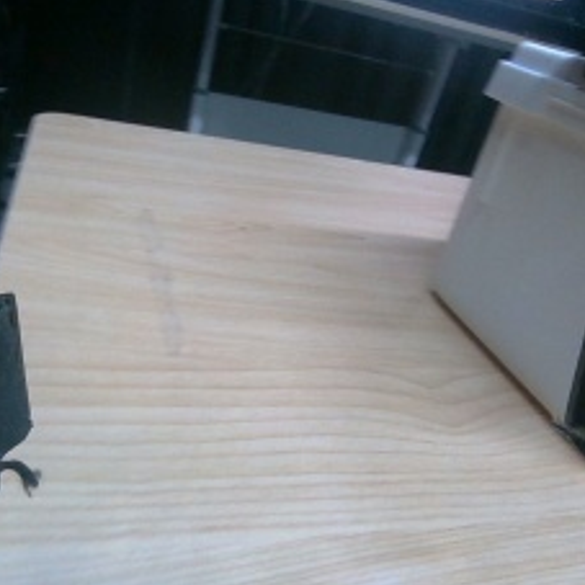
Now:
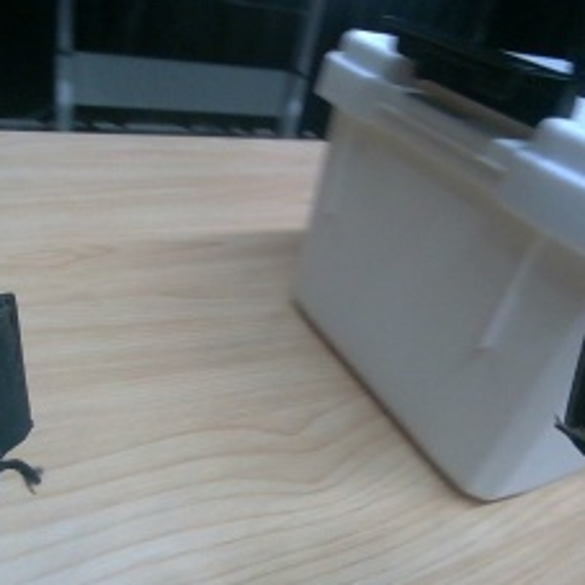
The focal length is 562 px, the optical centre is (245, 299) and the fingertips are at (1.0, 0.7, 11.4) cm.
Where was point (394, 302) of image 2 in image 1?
[542, 280]
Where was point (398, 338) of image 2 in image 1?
[542, 315]
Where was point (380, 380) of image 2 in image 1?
[517, 356]
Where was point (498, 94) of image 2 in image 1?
out of view
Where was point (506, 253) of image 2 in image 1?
out of view
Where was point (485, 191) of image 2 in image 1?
out of view
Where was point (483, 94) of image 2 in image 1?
out of view
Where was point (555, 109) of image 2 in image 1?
out of view
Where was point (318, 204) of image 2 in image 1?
[459, 205]
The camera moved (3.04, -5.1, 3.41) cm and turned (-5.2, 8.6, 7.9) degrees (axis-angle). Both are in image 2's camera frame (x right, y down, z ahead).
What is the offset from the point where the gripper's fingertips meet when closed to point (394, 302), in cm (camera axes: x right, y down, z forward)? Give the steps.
Same point in image 1: (542, 280)
Lens distortion: small
Without the rotation = (542, 280) rotated by (5.2, -8.6, -7.9) degrees = (435, 199)
Disparity in y = 199 - 302 = -103 px
Pixels from centre = 199 - 299 = -100 px
Depth = (focal length · move down - pixels from centre · move ahead) / disparity = (562 · (-5.1) - (-100) · 3.41) / (-103) = (-2866.2 - (-341)) / (-103) = -2525.2 / (-103) = 24.5 cm
Right of the camera = (x - centre x) · depth / focal length = (394 - 245) · 24.5 / 562 = 6.5 cm
Down from the camera = (y - centre y) · depth / focal length = (302 - 299) · 24.5 / 562 = 0.1 cm
From the fingertips = (right, down, depth) - fingertips = (6.5, 0.1, 24.5) - (1.0, 0.7, 11.4) = (5.5, -0.6, 13.1) cm
Between the fingers? no
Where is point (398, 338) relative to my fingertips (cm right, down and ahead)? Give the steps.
Same point in image 1: (542, 315)
Lens distortion: small
Without the rotation = (542, 315) rotated by (5.2, -8.6, -7.9) degrees = (439, 232)
Disparity in y = 232 - 338 = -106 px
Pixels from centre = 232 - 299 = -67 px
Depth = (focal length · move down - pixels from centre · move ahead) / disparity = (562 · (-5.1) - (-67) · 3.41) / (-106) = (-2866.2 - (-228.47)) / (-106) = -2637.73 / (-106) = 24.9 cm
Right of the camera = (x - centre x) · depth / focal length = (398 - 245) · 24.9 / 562 = 6.8 cm
Down from the camera = (y - centre y) · depth / focal length = (338 - 299) · 24.9 / 562 = 1.7 cm
From the fingertips = (right, down, depth) - fingertips = (6.8, 1.7, 24.9) - (1.0, 0.7, 11.4) = (5.8, 1.0, 13.5) cm
Between the fingers? no
